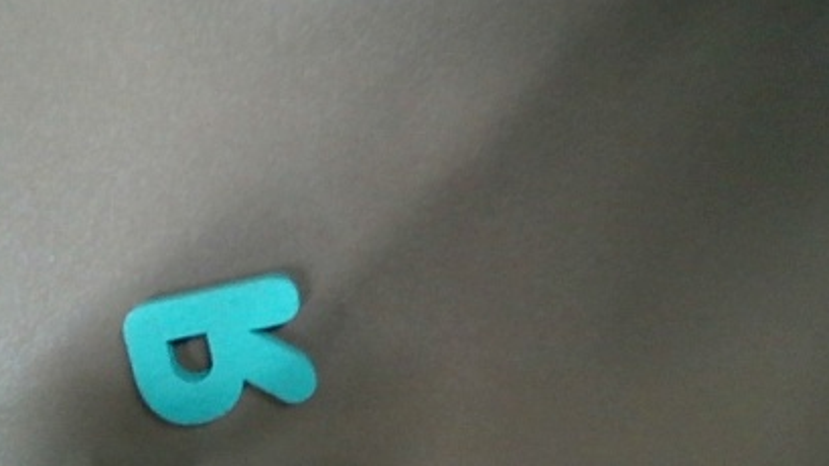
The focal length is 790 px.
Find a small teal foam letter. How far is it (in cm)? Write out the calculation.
Location: (232, 315)
Endpoints: (133, 371), (279, 339)
Size in pixels = √((279 − 133)² + (371 − 339)²) = 149 px
True size ≈ 2.9 cm
Distance = focal length × true size ÷ size in pixels = 790 × 2.9 ÷ 149 = 15.4 cm
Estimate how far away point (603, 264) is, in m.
0.16
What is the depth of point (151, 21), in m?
0.15
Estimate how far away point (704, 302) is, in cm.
16.7
